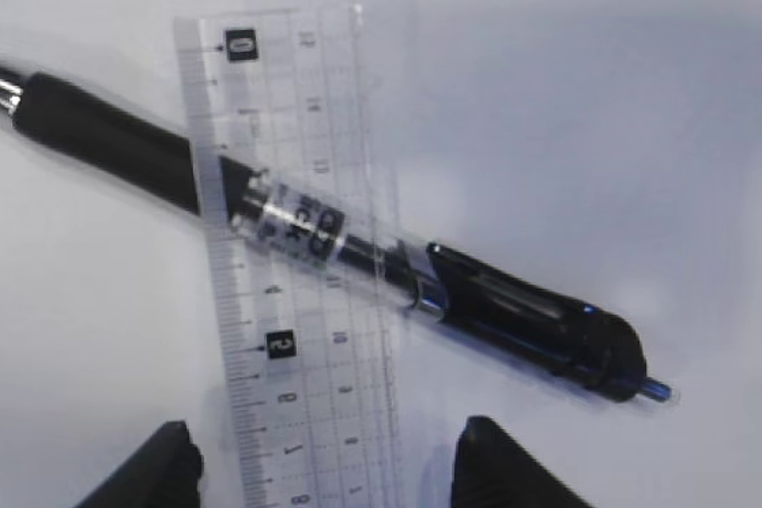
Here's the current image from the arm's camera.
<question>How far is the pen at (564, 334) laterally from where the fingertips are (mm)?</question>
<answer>right 47</answer>
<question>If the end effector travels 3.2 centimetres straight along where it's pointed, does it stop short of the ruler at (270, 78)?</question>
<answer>No.</answer>
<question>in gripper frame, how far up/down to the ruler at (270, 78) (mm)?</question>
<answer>up 60</answer>
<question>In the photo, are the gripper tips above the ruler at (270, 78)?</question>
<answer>No.</answer>
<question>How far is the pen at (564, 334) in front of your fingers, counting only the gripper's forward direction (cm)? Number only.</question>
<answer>1.5</answer>
